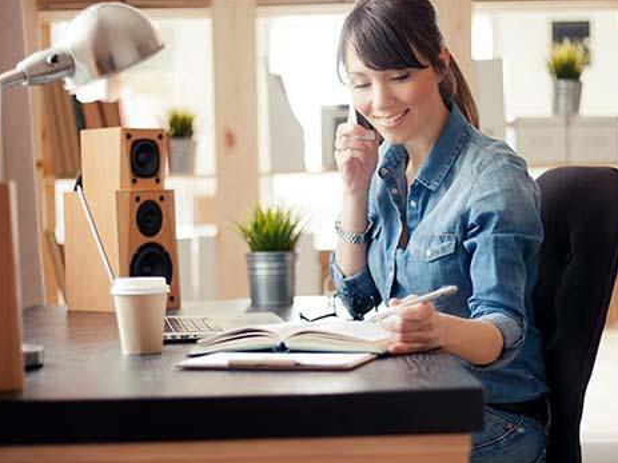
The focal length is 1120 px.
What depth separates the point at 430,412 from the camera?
1.20 metres

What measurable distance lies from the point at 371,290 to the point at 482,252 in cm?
46

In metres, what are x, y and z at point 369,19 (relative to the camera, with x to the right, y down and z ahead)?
(0.10, -0.36, 1.91)

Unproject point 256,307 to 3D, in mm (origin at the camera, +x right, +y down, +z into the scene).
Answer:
(-114, 166, 2456)

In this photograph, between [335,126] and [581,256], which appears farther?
[335,126]

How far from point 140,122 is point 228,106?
0.41 metres

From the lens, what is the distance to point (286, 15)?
11.5 feet

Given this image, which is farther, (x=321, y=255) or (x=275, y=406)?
(x=321, y=255)

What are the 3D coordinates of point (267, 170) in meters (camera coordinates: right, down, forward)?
(-0.13, -0.20, 3.59)

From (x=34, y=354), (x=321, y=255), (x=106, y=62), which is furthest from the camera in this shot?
(x=321, y=255)

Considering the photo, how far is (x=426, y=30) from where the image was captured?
193cm

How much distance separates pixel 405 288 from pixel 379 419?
0.81 meters

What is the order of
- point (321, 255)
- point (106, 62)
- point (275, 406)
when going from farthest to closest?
point (321, 255) → point (106, 62) → point (275, 406)

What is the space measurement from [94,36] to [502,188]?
0.68 m

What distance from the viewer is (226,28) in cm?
347

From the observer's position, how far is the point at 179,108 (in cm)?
363

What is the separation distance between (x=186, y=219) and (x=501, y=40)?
1.17 m

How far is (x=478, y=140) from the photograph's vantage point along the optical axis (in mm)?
1984

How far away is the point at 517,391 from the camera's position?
6.12ft

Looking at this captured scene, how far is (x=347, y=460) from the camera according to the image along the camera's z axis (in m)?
1.21

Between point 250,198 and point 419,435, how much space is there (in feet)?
7.60

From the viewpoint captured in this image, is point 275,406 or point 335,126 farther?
point 335,126

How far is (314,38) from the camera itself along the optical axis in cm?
379
